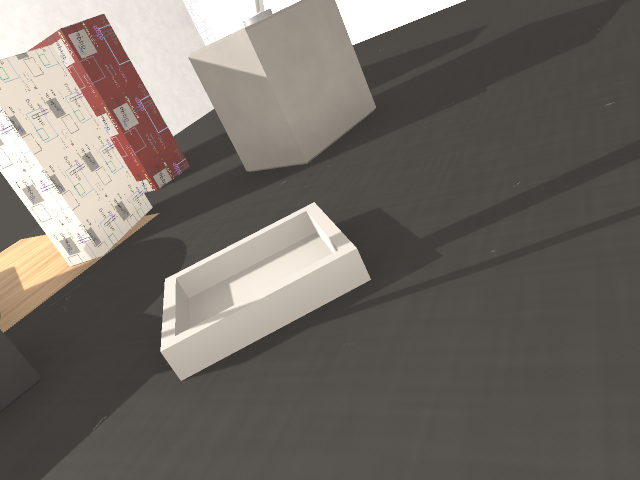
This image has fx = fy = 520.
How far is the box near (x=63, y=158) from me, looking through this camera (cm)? 44.1
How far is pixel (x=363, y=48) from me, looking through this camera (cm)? 91.6
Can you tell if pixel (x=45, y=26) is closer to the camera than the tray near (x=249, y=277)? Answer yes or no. no
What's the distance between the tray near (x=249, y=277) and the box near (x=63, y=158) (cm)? 25.4
